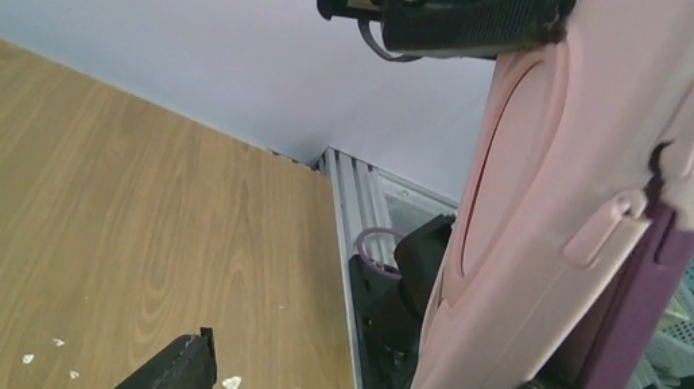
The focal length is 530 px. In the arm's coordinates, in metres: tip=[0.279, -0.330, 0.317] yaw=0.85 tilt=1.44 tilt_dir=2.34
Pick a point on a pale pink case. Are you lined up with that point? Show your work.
Pale pink case: at (662, 61)
Going straight down, the gripper lands at: (343, 364)
Error right in the image ≈ -0.002 m
Error up in the image ≈ -0.006 m (measured parallel to the ground, though from here the point appears above the landing spot)
Image right, in the arm's axes = (cos(yaw), sin(yaw)) = (cos(0.85), sin(0.85)) = (0.660, 0.751)
Image up, in the arm's axes = (-sin(yaw), cos(yaw)) = (-0.751, 0.660)
Move = error right * image right + error up * image up = -0.002 * (0.660, 0.751) + (-0.006) * (-0.751, 0.660) = (0.003, -0.005) m
Target = tip + move = (0.279, -0.330) + (0.003, -0.005) = (0.282, -0.335) m
Length of the move = sqrt(0.003^2 + (-0.005)^2) = 0.006 m
Lined up (within 0.02 m)? 0.006 < 0.02, so yes
